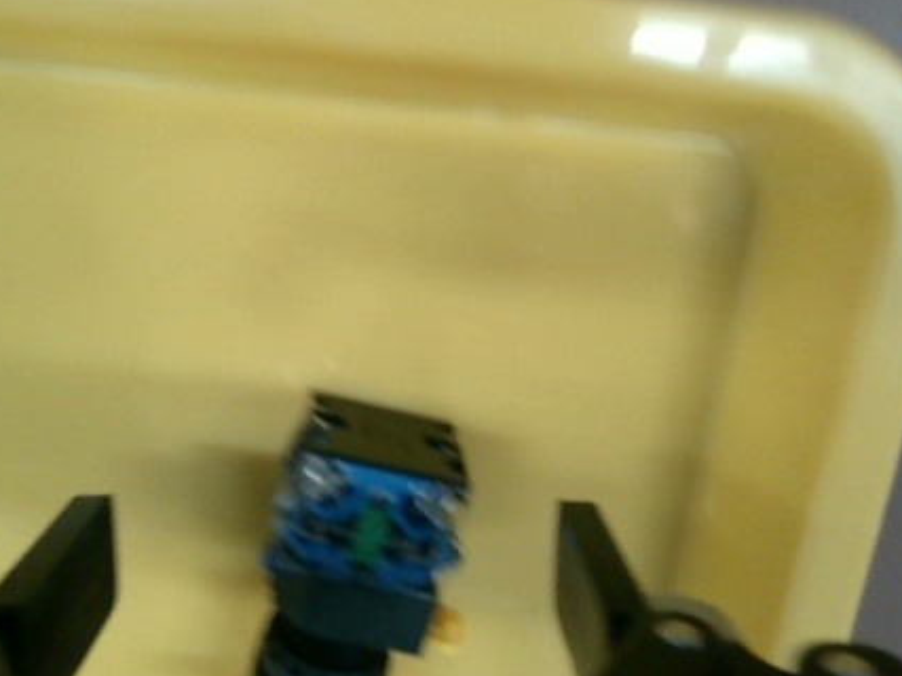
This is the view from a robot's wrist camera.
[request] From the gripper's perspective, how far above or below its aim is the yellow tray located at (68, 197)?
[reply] Up 7 cm.
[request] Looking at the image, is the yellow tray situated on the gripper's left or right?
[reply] Left.
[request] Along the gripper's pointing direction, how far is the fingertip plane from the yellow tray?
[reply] 1 cm.
